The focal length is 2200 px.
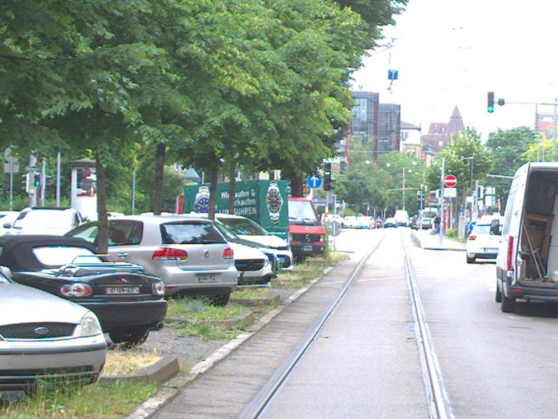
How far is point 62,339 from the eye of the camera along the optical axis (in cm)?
1627

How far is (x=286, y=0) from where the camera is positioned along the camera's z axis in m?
37.9

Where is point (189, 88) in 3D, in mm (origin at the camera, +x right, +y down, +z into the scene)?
(-1253, -1688, 31038)

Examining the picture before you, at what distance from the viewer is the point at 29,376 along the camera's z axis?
1625 centimetres

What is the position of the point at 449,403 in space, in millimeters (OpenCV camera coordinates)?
(1435, 1616, 18443)

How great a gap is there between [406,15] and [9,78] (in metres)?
44.8

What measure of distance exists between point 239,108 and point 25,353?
21125 mm

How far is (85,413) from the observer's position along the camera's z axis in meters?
16.0

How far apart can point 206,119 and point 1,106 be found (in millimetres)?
11116

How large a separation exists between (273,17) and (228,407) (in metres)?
14.5

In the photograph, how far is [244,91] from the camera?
37.6 m

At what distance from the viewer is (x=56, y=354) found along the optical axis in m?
16.0

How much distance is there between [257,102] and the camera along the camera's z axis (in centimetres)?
3733

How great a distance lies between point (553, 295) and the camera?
35858 mm

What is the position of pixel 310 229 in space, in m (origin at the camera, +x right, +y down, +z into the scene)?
(0.88, 0.57, 61.84)

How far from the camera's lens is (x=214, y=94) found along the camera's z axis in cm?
3745
